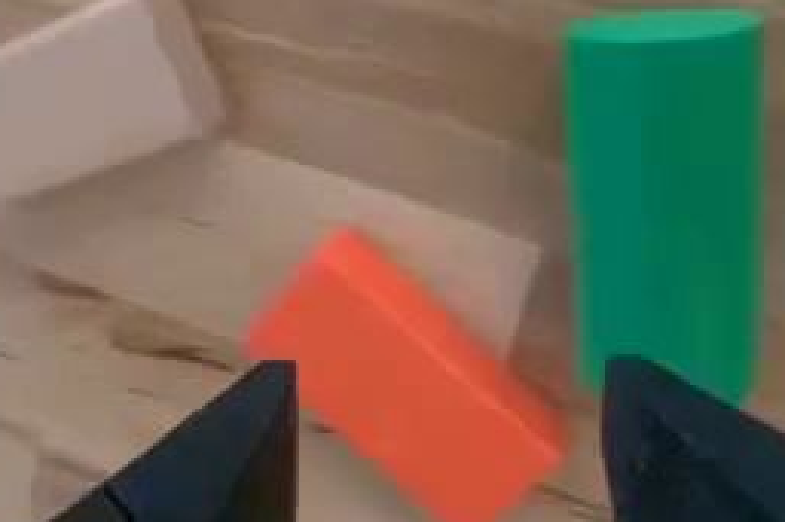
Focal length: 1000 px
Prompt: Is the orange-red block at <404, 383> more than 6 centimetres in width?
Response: No.

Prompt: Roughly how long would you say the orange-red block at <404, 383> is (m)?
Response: 0.058 metres.

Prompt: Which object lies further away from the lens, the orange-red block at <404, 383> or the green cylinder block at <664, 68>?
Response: The orange-red block.

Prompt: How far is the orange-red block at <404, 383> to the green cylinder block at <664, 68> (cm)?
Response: 7.7 centimetres.

